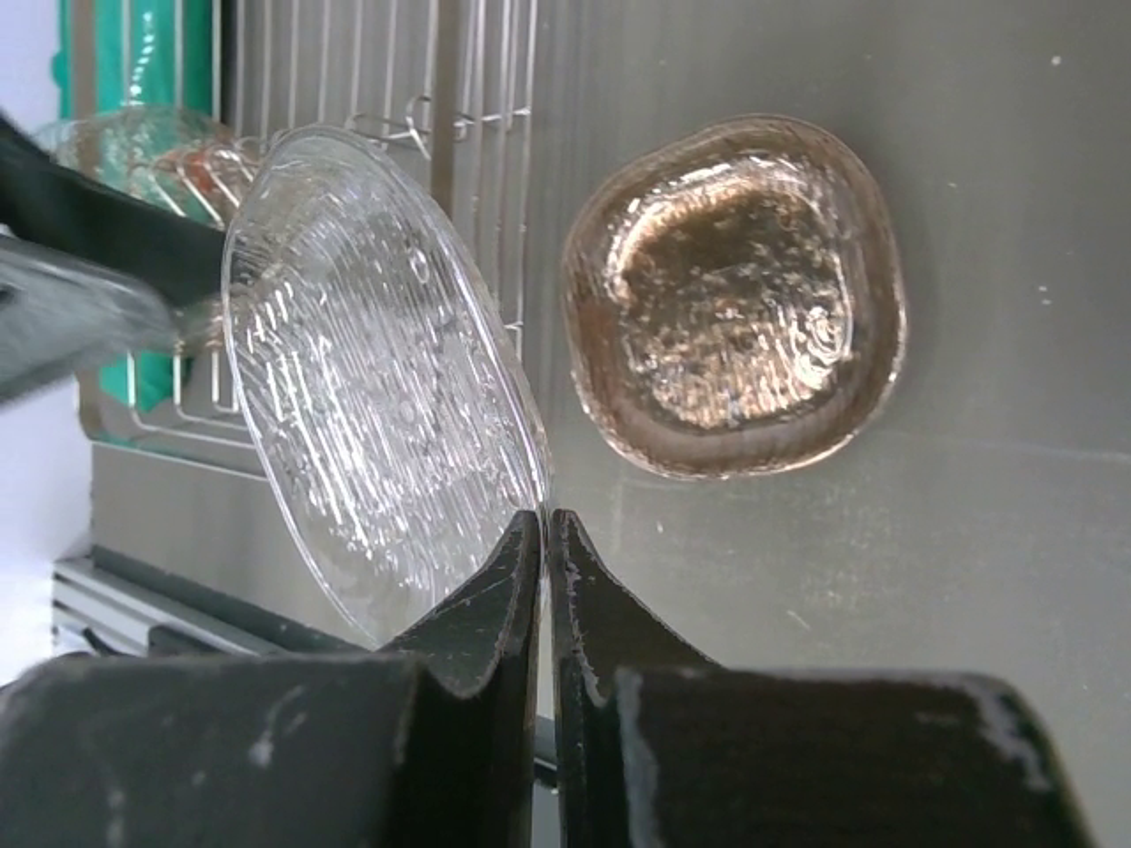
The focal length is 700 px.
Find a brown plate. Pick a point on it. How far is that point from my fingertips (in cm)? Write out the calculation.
Where the fingertips would meet: at (548, 524), depth ≈ 14.9 cm
Brown plate: at (736, 318), depth ≈ 29.9 cm
Forward = object depth − fingertip depth = 29.9 − 14.9 = 15.0 cm
Right of the fingertips ≈ 7.7 cm
Down from the fingertips ≈ -6.8 cm
Distance = √(forward² + right² + down²) = √(15.0² + 7.7² + (-6.8)²) = 18.2 cm
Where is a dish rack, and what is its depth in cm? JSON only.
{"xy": [433, 83], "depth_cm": 41.1}
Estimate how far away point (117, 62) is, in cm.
53.0
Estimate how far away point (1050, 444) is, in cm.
26.1
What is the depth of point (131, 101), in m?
0.50
